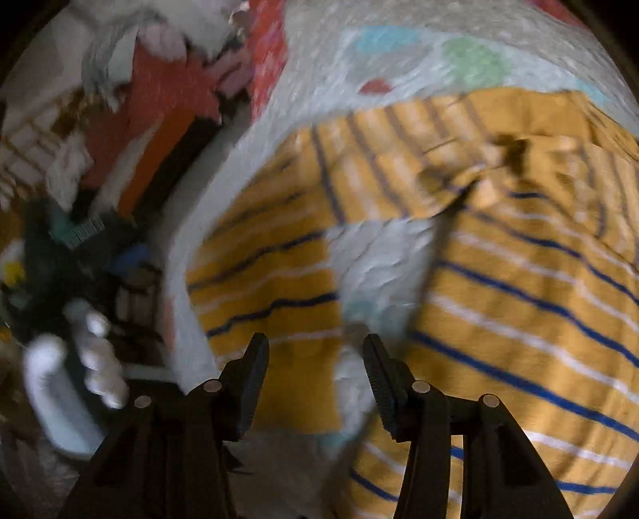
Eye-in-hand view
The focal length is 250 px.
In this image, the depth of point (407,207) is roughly 14.0cm.
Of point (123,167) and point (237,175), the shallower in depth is point (237,175).
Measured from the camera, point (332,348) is 12.4cm away.
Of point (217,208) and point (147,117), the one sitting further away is point (147,117).
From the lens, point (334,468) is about 9.9cm away.
